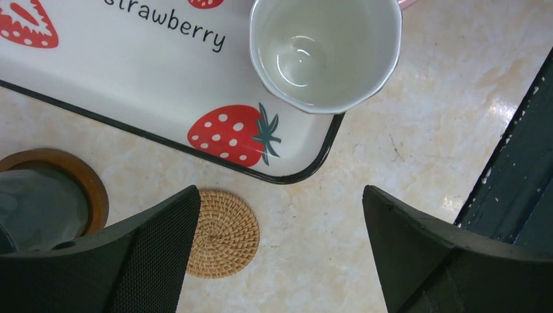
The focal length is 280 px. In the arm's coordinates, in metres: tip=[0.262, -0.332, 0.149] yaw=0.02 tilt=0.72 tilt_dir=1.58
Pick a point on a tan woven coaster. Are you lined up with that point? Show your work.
Tan woven coaster: at (225, 233)
Going straight down, the gripper lands at: (279, 157)
Error right in the image: about -0.055 m
Error up in the image: about -0.080 m
Image right, in the arm's axes = (cos(yaw), sin(yaw)) = (cos(0.02), sin(0.02)) = (1.000, 0.020)
Image up, in the arm's axes = (-sin(yaw), cos(yaw)) = (-0.020, 1.000)
Move = error right * image right + error up * image up = -0.055 * (1.000, 0.020) + (-0.080) * (-0.020, 1.000) = (-0.053, -0.081) m
Target = tip + move = (0.262, -0.332) + (-0.053, -0.081) = (0.209, -0.413) m
Distance to move = sqrt((-0.053)^2 + (-0.081)^2) = 0.097 m
Lined up (within 0.02 m)? 0.097 >= 0.02, so no
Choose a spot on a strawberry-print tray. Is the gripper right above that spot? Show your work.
Strawberry-print tray: at (130, 65)
Going straight down, the gripper lands at: (279, 157)
Error right in the image: about -0.136 m
Error up in the image: about 0.085 m
Image right, in the arm's axes = (cos(yaw), sin(yaw)) = (cos(0.02), sin(0.02)) = (1.000, 0.020)
Image up, in the arm's axes = (-sin(yaw), cos(yaw)) = (-0.020, 1.000)
Move = error right * image right + error up * image up = -0.136 * (1.000, 0.020) + 0.085 * (-0.020, 1.000) = (-0.138, 0.082) m
Target = tip + move = (0.262, -0.332) + (-0.138, 0.082) = (0.124, -0.250) m
Distance to move = sqrt((-0.138)^2 + 0.082^2) = 0.161 m
Lined up (within 0.02 m)? 0.161 >= 0.02, so no
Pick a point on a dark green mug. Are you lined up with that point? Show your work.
Dark green mug: at (39, 205)
Going straight down, the gripper lands at: (279, 157)
Error right in the image: about -0.186 m
Error up in the image: about -0.029 m
Image right, in the arm's axes = (cos(yaw), sin(yaw)) = (cos(0.02), sin(0.02)) = (1.000, 0.020)
Image up, in the arm's axes = (-sin(yaw), cos(yaw)) = (-0.020, 1.000)
Move = error right * image right + error up * image up = -0.186 * (1.000, 0.020) + (-0.029) * (-0.020, 1.000) = (-0.185, -0.033) m
Target = tip + move = (0.262, -0.332) + (-0.185, -0.033) = (0.077, -0.365) m
Distance to move = sqrt((-0.185)^2 + (-0.033)^2) = 0.188 m
Lined up (within 0.02 m)? 0.188 >= 0.02, so no
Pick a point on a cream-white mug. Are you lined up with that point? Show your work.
Cream-white mug: at (326, 52)
Going straight down, the gripper lands at: (279, 157)
Error right in the image: about 0.041 m
Error up in the image: about 0.097 m
Image right, in the arm's axes = (cos(yaw), sin(yaw)) = (cos(0.02), sin(0.02)) = (1.000, 0.020)
Image up, in the arm's axes = (-sin(yaw), cos(yaw)) = (-0.020, 1.000)
Move = error right * image right + error up * image up = 0.041 * (1.000, 0.020) + 0.097 * (-0.020, 1.000) = (0.039, 0.098) m
Target = tip + move = (0.262, -0.332) + (0.039, 0.098) = (0.301, -0.234) m
Distance to move = sqrt(0.039^2 + 0.098^2) = 0.105 m
Lined up (within 0.02 m)? 0.105 >= 0.02, so no
